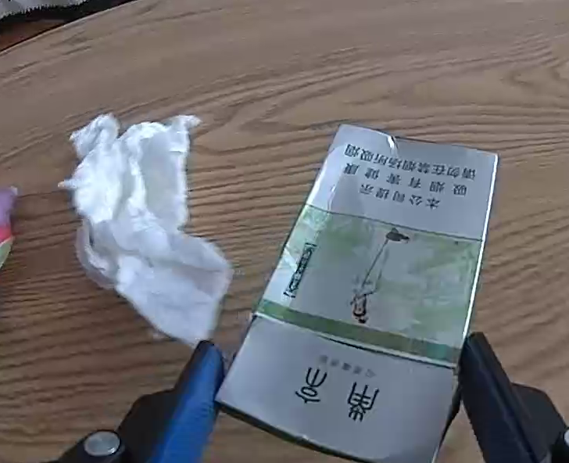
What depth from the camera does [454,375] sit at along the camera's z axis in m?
0.108

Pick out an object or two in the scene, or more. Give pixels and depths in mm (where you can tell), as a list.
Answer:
- flattened silver-green cigarette carton (379,298): 122 mm
- crumpled white tissue (148,220)

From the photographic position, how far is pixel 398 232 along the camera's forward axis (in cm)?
13.2

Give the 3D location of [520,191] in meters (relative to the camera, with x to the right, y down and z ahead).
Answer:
(0.105, -0.018, 0.196)

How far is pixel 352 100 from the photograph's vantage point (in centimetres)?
24.8

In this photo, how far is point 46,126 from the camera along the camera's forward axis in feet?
0.933

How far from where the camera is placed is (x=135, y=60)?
0.310m

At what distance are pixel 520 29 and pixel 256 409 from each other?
0.951 ft

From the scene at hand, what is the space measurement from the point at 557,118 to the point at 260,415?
0.698ft

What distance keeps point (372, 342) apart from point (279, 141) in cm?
14.3

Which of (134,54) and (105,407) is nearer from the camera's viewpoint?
(105,407)

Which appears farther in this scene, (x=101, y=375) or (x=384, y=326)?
(x=101, y=375)

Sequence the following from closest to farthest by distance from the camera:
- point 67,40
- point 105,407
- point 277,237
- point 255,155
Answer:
point 105,407 → point 277,237 → point 255,155 → point 67,40

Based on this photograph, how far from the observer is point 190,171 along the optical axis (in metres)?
0.234

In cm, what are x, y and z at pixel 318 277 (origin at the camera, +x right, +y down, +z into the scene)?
(0.9, 1.2, 12.8)

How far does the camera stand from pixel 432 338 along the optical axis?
0.373 ft

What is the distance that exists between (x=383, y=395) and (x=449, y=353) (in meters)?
0.019

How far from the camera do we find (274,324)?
0.402ft
